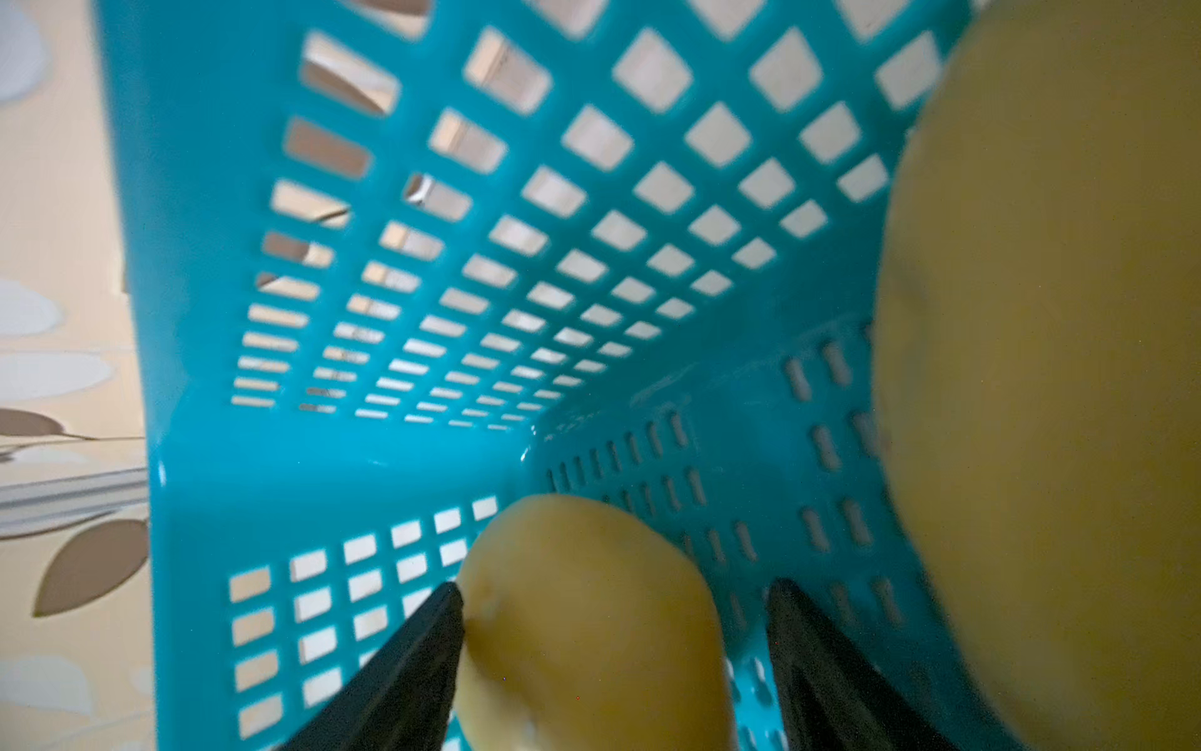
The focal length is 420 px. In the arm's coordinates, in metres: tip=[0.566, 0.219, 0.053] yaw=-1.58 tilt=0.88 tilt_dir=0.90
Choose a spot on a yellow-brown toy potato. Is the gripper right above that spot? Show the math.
Yellow-brown toy potato: pixel (590, 663)
Spot straight below the gripper: (611, 605)
Gap right in the image ≈ 0.005 m (as if seen from straight overhead; perspective puts the point's pixel left of the landing spot)
Gap up in the image ≈ -0.004 m
Image right, in the arm's axes = (cos(yaw), sin(yaw)) = (cos(-1.58), sin(-1.58)) = (-0.009, -1.000)
Image up, in the arm's axes = (-sin(yaw), cos(yaw)) = (1.000, -0.009)
Move = gap right * image right + gap up * image up = 0.005 * (-0.009, -1.000) + (-0.004) * (1.000, -0.009) = (-0.004, -0.005) m
Target = tip + move = (0.566, 0.219) + (-0.004, -0.005) = (0.562, 0.214) m
Length of the move = sqrt((-0.004)^2 + (-0.005)^2) = 0.006 m
Lined up (within 0.02 m)? 0.006 < 0.02, so yes
